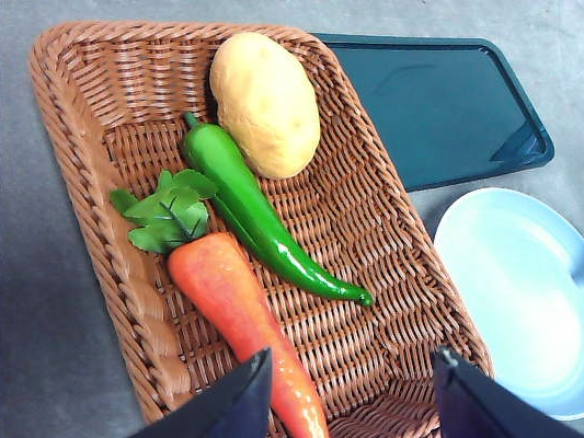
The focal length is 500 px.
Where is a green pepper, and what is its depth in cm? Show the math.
Pixel: (210, 150)
Edges: (187, 134), (332, 298)
Apparent size = √((332 - 187)² + (298 - 134)²) = 219 px
Physical size ≈ 13.9 cm
Depth = focal length · physical size / apparent size = 500 · 13.9 / 219 = 31.7 cm
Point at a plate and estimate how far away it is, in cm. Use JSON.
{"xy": [523, 268], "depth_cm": 44.9}
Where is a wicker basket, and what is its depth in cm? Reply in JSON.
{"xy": [116, 82], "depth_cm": 31.3}
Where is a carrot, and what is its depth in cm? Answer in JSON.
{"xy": [210, 271], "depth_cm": 27.0}
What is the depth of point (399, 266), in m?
0.334
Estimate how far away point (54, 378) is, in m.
0.264
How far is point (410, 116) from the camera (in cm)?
46.7
